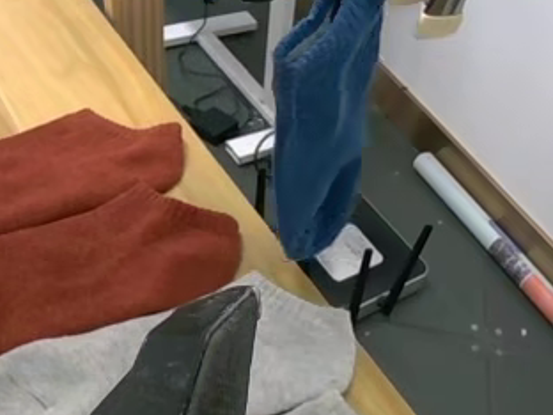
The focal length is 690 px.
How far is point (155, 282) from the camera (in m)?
0.410
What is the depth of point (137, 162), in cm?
48.4
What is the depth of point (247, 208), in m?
0.474
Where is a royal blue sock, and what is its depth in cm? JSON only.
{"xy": [328, 55], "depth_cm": 31.7}
